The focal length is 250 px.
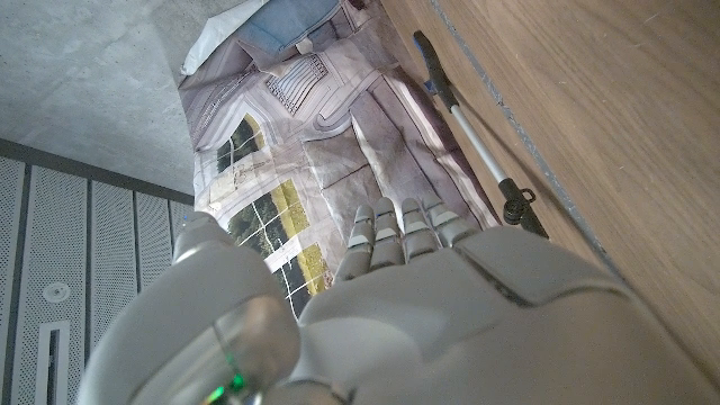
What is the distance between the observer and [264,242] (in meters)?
0.681

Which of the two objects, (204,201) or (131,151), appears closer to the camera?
(204,201)

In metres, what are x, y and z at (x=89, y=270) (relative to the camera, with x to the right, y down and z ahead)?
(-1.159, 0.247, 1.095)

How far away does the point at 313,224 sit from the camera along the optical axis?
0.643 metres

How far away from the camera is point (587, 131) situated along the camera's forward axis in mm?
221

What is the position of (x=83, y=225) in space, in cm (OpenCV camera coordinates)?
(-122.8, 6.9, 113.5)

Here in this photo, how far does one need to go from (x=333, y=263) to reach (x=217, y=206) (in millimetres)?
397

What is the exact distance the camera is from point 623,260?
0.799ft

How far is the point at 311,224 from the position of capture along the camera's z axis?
0.644 m

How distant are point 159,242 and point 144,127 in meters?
0.590

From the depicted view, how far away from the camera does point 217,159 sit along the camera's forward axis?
87.8 centimetres

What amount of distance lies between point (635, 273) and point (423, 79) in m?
0.589

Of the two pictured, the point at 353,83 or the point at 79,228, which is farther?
the point at 79,228

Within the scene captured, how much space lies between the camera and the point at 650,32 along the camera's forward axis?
0.147m

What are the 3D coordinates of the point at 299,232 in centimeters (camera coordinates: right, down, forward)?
(-14.1, 5.5, 64.3)

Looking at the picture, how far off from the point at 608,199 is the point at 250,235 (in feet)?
2.314

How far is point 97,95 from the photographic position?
3.229 ft

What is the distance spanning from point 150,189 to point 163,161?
22.4cm

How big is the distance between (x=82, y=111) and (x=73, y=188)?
0.364m

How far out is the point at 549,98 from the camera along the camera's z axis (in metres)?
0.251

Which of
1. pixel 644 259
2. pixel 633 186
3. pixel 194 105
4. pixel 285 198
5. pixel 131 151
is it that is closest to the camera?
pixel 633 186

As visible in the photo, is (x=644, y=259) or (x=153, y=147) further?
(x=153, y=147)

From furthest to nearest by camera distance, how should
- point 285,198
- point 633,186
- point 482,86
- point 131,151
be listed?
point 131,151 > point 285,198 > point 482,86 > point 633,186
